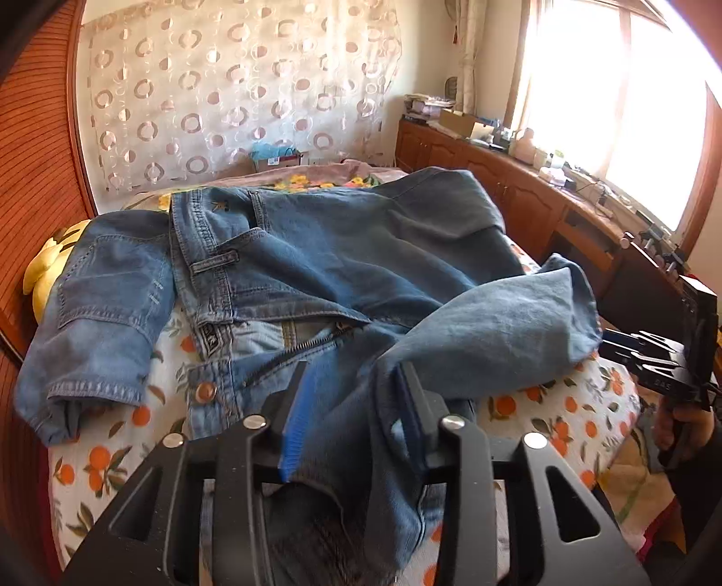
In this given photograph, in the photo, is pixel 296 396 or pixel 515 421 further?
pixel 515 421

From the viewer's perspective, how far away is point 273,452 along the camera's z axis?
69 mm

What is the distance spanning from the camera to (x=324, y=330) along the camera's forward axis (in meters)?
0.23

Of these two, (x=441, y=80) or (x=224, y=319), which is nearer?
(x=224, y=319)

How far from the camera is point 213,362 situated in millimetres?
181

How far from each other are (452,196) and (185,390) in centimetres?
34.9

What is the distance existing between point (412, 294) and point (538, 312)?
0.381ft

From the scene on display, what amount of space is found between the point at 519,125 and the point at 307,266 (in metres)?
1.97

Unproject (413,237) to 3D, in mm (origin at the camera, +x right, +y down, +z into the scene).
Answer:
(67, -76, 310)

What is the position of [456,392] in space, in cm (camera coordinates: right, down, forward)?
(6.2, 5.4, 15.7)

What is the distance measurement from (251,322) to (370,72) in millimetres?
2047

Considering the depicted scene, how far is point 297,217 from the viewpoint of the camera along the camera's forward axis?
0.29 meters

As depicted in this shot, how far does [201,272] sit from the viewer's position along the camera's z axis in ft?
0.80

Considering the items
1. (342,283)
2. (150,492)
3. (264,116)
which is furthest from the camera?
(264,116)

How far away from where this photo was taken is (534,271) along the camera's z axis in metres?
0.36

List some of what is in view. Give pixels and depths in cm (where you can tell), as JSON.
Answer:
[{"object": "orange-print sheet", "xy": [564, 424], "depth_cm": 19.3}, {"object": "yellow plush toy", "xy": [45, 262]}, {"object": "cardboard box", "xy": [275, 162], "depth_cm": 155.0}]

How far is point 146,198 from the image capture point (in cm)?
90.2

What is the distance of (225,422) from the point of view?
0.16 metres
